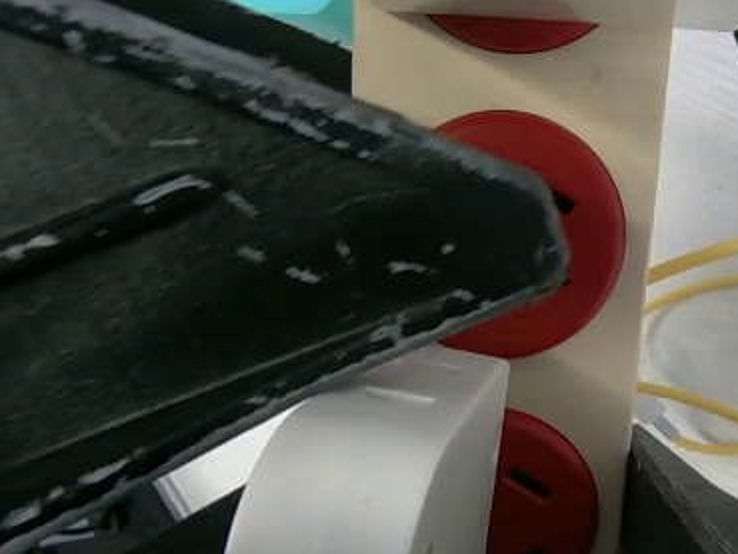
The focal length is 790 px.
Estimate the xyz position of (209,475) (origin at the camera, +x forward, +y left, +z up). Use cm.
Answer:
(13.4, 2.6, -3.3)

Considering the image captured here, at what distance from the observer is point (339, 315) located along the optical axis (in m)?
0.08

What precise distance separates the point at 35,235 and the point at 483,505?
0.06 metres

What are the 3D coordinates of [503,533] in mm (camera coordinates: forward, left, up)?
(119, -21, -40)

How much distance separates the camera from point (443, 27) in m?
0.11

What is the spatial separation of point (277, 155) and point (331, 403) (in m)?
0.03

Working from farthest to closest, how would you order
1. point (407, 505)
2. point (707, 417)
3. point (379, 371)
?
point (707, 417)
point (379, 371)
point (407, 505)

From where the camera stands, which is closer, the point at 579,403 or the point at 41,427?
the point at 41,427

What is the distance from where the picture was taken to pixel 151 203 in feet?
0.25

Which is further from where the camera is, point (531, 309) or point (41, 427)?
point (531, 309)

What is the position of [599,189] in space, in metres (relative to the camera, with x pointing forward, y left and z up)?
(0.110, -0.033, 0.013)

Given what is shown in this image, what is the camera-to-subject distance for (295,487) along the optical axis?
2.98 inches

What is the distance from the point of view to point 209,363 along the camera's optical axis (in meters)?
0.08

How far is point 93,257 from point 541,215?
4.3cm

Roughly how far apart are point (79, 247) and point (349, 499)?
3.4 centimetres

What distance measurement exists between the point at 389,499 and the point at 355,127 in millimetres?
35

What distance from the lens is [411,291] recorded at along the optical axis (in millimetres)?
80

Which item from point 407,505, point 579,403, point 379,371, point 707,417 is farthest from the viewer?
point 707,417

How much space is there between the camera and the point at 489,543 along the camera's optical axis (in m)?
0.12

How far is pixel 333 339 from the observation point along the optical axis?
0.266ft

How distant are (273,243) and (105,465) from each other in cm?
2.9

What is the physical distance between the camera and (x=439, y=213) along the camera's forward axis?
0.257 feet

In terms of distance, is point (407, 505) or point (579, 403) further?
point (579, 403)
